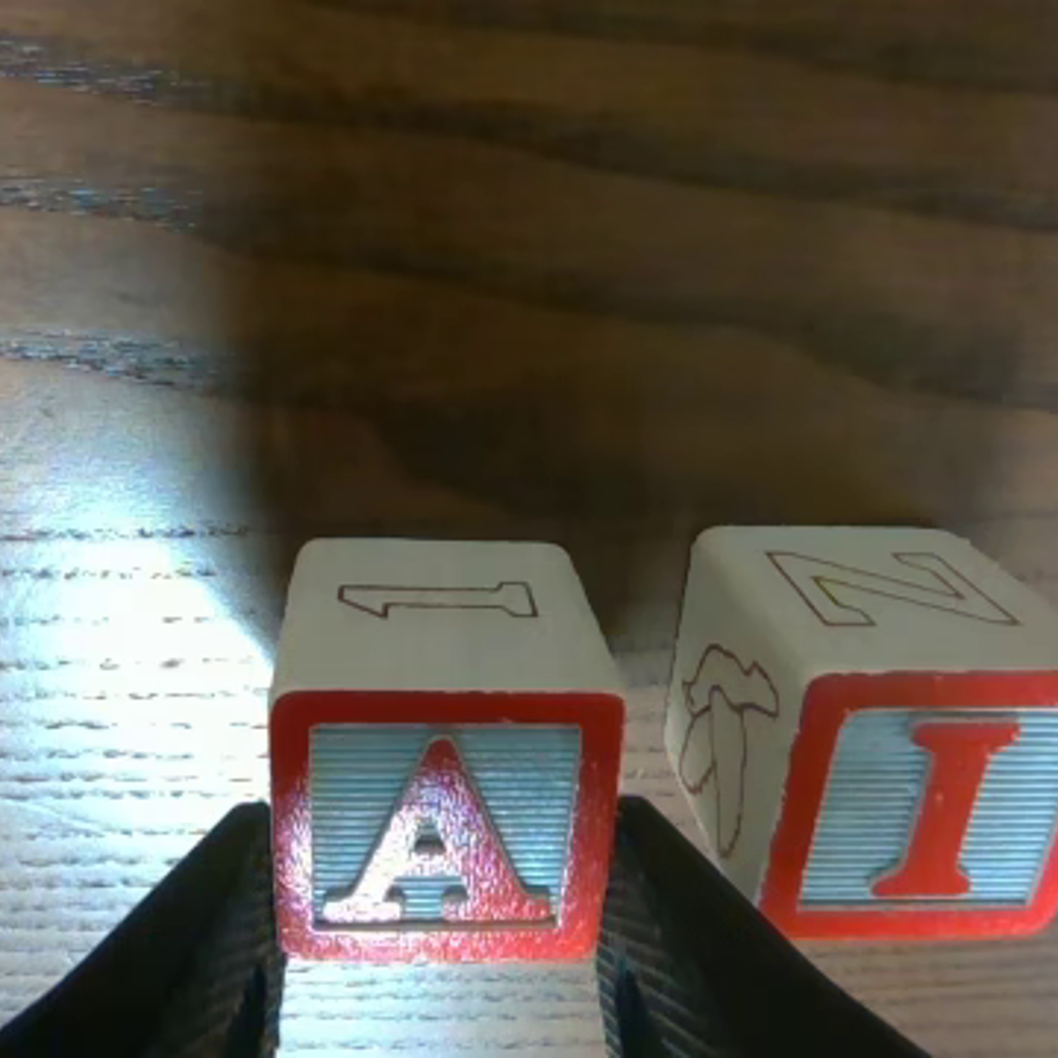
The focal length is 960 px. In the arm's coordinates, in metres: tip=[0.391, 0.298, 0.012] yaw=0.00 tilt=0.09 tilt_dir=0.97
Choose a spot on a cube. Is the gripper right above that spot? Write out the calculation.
Cube: pixel (897, 709)
Where the gripper would land: (427, 875)
Error right in the image ≈ 0.039 m
Error up in the image ≈ 0.024 m
Image right, in the arm's axes = (cos(yaw), sin(yaw)) = (cos(0.00), sin(0.00)) = (1.000, 0.000)
Image up, in the arm's axes = (-sin(yaw), cos(yaw)) = (0.000, 1.000)
Move = error right * image right + error up * image up = 0.039 * (1.000, 0.000) + 0.024 * (0.000, 1.000) = (0.039, 0.024) m
Goal = tip + move = (0.391, 0.298) + (0.039, 0.024) = (0.430, 0.322) m
Distance to move = sqrt(0.039^2 + 0.024^2) = 0.046 m
Lined up (within 0.02 m)? 0.046 >= 0.02, so no
